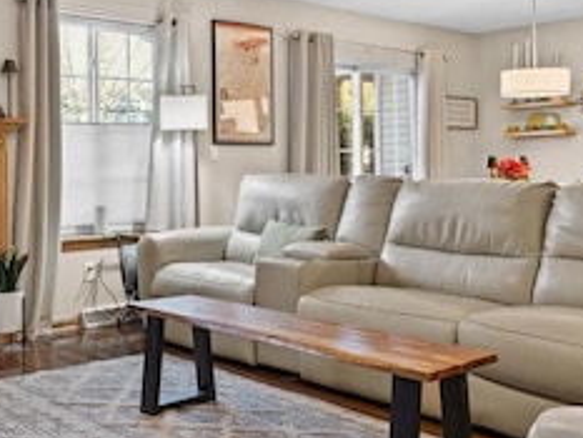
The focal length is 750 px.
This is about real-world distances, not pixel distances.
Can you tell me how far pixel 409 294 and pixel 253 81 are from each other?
2855mm

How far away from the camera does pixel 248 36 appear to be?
6.07 meters

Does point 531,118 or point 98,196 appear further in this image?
point 531,118

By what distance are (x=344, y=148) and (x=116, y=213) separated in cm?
272

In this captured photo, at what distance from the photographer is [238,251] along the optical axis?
4987mm

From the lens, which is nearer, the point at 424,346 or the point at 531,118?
the point at 424,346

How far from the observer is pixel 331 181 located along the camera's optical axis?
482 centimetres

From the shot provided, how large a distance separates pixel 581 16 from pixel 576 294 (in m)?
4.83

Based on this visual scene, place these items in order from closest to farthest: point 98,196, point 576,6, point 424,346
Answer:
point 424,346 < point 98,196 < point 576,6

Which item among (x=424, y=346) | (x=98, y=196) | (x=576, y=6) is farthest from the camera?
(x=576, y=6)

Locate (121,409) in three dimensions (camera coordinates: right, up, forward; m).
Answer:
(-0.77, -0.85, 3.31)

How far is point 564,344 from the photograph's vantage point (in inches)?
121

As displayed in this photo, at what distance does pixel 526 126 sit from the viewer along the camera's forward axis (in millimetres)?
8067

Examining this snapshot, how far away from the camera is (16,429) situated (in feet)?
9.80

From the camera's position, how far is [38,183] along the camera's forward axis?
4626 millimetres

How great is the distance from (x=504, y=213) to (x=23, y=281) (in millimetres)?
2846

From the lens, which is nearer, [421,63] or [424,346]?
[424,346]

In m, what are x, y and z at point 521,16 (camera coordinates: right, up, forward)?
(2.12, 1.95, 7.52)

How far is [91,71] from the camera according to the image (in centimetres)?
515

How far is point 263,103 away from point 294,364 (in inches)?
112

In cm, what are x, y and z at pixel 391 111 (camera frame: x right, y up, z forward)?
(94, 109, 773)

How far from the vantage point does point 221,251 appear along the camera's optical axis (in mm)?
5080

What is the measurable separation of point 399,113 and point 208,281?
12.9ft
